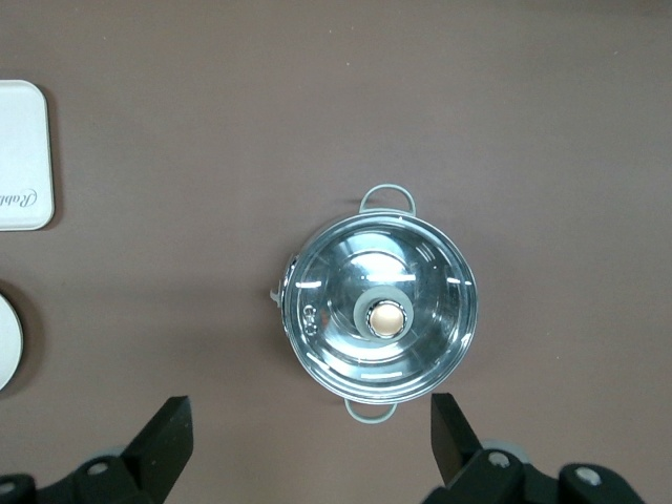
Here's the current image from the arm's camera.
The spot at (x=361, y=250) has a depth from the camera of 592mm.
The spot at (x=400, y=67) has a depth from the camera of 614mm.
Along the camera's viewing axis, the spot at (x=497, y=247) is 634mm out.
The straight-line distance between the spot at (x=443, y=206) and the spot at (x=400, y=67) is 220mm.
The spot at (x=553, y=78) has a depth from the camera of 620mm.
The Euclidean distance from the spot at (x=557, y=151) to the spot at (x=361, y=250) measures 344mm.
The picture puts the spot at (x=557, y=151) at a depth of 627mm.
